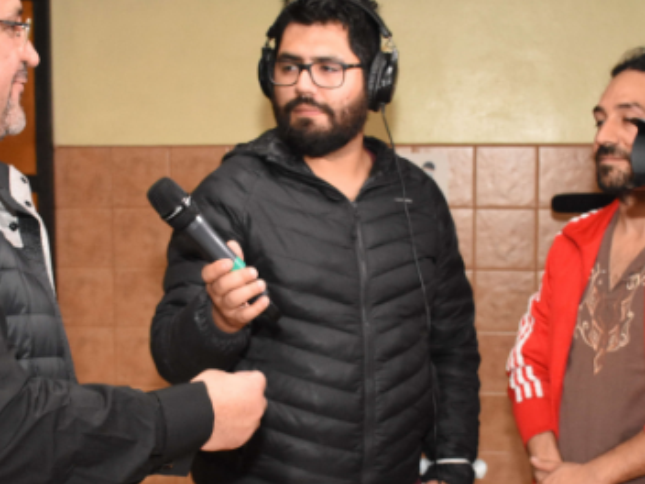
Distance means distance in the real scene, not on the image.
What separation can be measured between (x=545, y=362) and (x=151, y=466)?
1.06 metres

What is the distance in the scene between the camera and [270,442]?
5.58 feet

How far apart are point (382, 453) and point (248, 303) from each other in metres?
0.48

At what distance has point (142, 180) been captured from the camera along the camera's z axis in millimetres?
3588

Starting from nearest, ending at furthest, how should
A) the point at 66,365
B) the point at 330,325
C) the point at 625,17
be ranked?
the point at 66,365 → the point at 330,325 → the point at 625,17

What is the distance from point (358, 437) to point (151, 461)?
1.91 feet

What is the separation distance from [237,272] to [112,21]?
2437 mm

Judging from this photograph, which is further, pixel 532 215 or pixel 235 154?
pixel 532 215

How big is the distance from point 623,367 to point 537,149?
5.69 feet

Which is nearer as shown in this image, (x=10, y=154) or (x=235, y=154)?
(x=235, y=154)

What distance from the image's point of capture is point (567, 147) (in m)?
3.41

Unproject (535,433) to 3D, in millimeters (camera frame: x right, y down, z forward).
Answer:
(454, 407, 1934)

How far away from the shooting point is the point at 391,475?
176 cm

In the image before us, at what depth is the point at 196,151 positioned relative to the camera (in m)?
3.56

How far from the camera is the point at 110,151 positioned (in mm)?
3617

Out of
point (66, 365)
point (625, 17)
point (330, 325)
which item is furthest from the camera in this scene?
point (625, 17)

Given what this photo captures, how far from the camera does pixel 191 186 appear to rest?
3504 millimetres

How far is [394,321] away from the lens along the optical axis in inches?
70.9

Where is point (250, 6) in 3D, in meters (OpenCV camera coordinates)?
(-0.26, -0.85, 3.50)

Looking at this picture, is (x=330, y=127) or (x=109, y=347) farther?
(x=109, y=347)

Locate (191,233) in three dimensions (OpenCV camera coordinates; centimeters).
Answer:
(-20, -1, 144)

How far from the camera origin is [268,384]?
67.2 inches

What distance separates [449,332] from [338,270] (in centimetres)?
34
